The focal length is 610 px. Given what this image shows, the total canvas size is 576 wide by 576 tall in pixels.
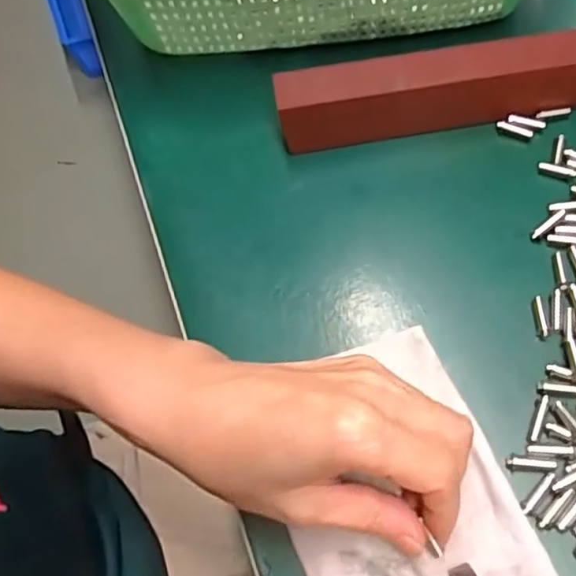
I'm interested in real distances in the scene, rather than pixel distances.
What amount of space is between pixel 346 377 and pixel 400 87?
0.170 meters

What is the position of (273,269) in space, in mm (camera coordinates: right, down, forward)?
(-4, -11, 329)

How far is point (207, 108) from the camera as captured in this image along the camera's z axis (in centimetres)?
37.7

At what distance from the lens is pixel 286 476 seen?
21.9 cm

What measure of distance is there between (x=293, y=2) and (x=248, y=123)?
0.072m

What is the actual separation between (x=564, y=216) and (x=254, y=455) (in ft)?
0.643

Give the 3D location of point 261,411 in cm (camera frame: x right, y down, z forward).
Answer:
(-0.7, 4.3, 22.4)

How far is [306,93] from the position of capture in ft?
1.049

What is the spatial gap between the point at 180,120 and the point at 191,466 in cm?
21.5

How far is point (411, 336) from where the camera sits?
0.286 m

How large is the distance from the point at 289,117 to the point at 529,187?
135 millimetres

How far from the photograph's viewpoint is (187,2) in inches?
13.42

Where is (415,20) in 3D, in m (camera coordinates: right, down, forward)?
(0.079, -0.164, 0.357)

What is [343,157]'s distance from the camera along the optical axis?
34.8 cm

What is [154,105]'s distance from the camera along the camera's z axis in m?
0.378

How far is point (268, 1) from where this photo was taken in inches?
13.34

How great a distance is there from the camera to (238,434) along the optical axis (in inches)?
8.75

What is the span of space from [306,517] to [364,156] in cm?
20.1
